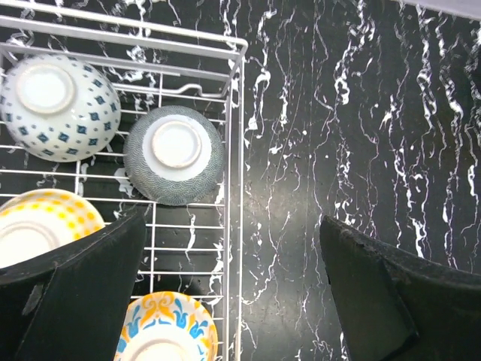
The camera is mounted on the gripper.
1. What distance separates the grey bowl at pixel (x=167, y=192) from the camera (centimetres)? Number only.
30.7
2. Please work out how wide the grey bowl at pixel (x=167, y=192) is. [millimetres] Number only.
106
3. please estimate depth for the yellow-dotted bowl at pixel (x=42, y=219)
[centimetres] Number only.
26.7
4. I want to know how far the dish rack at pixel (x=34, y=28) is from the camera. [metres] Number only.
0.273
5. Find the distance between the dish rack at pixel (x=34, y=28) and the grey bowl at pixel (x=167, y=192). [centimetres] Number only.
19.8
